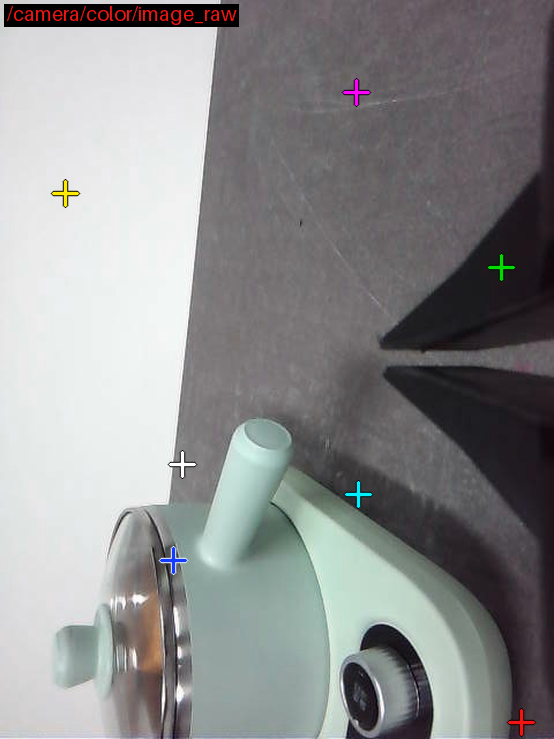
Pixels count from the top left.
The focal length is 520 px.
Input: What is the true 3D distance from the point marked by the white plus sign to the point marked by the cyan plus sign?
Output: about 15.4 in
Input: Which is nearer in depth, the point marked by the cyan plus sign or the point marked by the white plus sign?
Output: the point marked by the cyan plus sign
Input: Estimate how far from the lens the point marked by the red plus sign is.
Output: about 9.5 in
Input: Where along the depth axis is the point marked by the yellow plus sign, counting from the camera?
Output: about 25.2 in
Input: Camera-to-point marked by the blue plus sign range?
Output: about 11.0 in
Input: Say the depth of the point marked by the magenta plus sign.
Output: about 15.7 in
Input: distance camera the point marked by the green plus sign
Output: about 2.9 in
